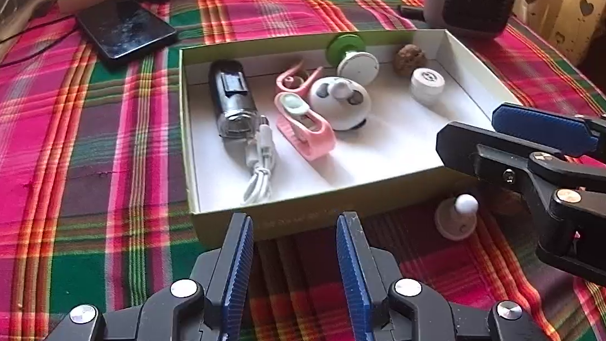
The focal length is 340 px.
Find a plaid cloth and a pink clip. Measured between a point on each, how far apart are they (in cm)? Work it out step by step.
Plaid cloth: pixel (58, 205), depth ≈ 17.6 cm
Pink clip: pixel (307, 130), depth ≈ 20.2 cm
Difference in the image plane ≈ 16.4 cm
Depth difference = 20.2 − 17.6 = 2.6 cm
Straight-line distance = √(difference in the image plane² + depth difference²) = √(16.4² + 2.6²) = 16.6 cm
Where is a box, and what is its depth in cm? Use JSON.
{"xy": [384, 165], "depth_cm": 21.5}
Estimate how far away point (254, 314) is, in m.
0.147
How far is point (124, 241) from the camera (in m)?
0.166
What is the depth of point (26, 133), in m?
0.214
